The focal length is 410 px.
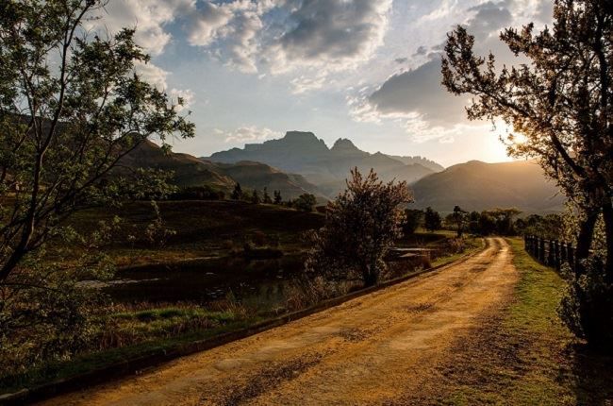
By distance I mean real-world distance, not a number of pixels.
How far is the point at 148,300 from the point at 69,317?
67.8 feet

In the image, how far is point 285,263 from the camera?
175 ft

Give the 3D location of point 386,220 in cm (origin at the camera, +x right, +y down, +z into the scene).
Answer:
(454, 100, 2325)

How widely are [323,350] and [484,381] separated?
3718mm

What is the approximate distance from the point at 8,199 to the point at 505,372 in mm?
12558

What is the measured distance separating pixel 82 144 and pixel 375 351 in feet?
29.8

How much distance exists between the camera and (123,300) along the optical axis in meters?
29.2

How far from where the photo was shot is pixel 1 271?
902 cm

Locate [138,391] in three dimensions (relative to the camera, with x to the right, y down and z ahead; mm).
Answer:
(-3276, 3662, 7934)

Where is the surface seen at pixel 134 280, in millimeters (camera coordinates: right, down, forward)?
(-16914, 7646, 40062)

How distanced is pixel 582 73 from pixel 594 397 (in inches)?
287

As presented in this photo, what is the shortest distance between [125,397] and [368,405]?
4497 millimetres

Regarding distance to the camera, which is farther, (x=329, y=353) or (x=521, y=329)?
(x=521, y=329)

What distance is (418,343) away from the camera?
1055cm

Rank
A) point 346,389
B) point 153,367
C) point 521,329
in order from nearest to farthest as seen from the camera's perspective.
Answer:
point 346,389 → point 153,367 → point 521,329

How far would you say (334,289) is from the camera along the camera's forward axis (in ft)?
74.8

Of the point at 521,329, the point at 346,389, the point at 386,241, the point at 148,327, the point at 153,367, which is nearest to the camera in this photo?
the point at 346,389

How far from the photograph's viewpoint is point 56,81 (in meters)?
9.94

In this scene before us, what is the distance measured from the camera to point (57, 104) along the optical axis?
1002 centimetres

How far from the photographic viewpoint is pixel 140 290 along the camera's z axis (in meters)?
34.0

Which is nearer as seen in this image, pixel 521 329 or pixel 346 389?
pixel 346 389

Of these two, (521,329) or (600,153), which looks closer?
(600,153)

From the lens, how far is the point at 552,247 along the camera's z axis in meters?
28.2
